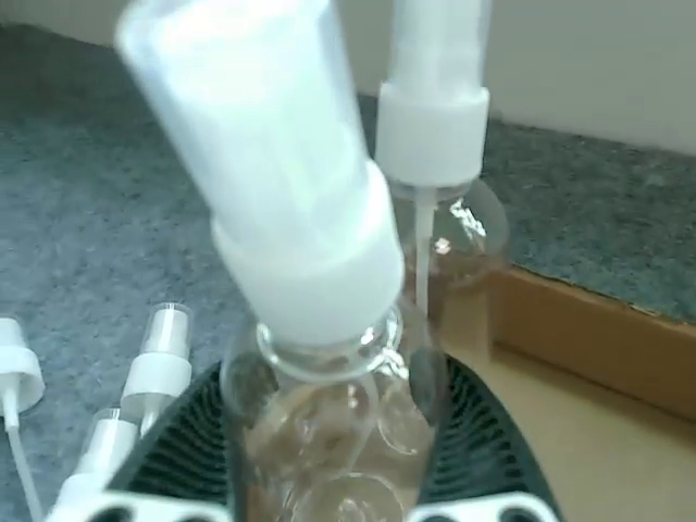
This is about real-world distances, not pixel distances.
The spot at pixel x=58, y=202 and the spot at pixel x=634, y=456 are 12 inches apart.
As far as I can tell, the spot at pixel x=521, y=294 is 7 inches from the camera.
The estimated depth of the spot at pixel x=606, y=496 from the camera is 6 inches.
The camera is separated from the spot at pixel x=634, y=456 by 6 inches.
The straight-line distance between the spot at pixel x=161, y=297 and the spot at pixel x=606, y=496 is 8 inches.
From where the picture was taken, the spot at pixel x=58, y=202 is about 11 inches away.
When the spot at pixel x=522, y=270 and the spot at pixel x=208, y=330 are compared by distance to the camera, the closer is the spot at pixel x=522, y=270.
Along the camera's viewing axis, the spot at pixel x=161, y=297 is 9 inches out.
